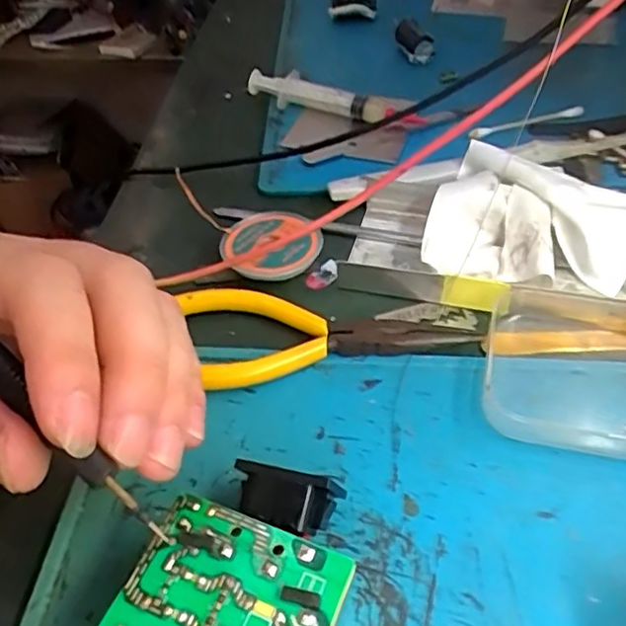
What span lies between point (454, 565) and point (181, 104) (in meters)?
0.320

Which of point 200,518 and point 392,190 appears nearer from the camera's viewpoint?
point 200,518

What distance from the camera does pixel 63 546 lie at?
0.203 meters

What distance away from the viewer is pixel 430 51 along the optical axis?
40.4 cm

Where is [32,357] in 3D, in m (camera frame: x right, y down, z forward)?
(-0.067, 0.011, 0.149)

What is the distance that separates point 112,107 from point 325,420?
1580mm

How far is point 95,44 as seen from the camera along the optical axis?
978 millimetres

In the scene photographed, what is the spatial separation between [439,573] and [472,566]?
0.034 ft

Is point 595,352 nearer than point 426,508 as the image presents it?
No

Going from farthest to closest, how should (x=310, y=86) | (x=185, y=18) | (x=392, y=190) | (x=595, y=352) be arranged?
(x=185, y=18), (x=310, y=86), (x=392, y=190), (x=595, y=352)

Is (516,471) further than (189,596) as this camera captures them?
Yes

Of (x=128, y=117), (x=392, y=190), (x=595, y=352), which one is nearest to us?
(x=595, y=352)

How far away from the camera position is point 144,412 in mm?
155

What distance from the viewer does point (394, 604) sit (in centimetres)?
18.6

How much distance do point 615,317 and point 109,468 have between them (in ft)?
0.640

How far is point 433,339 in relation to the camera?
0.247 meters

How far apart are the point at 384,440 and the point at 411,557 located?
1.67 inches

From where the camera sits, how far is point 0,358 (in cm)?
16.1

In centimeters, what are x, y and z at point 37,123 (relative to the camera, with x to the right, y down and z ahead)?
(-72.3, -49.6, 164.9)

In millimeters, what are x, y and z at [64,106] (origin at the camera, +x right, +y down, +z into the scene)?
(-652, -543, 1652)

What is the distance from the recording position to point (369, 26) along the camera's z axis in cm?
46.5

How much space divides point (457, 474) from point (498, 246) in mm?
114

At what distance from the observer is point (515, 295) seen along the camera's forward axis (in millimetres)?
252
